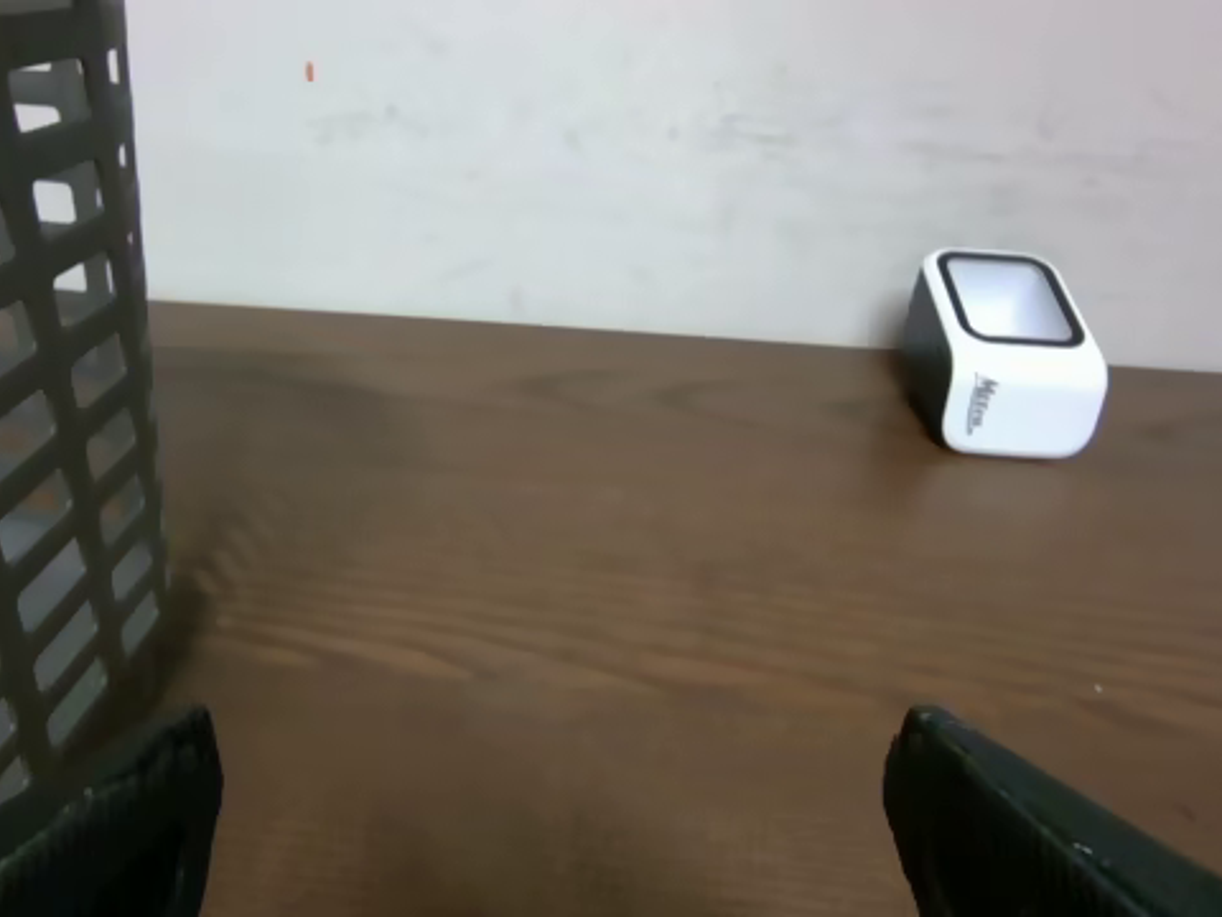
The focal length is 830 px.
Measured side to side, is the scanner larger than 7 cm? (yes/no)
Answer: Yes
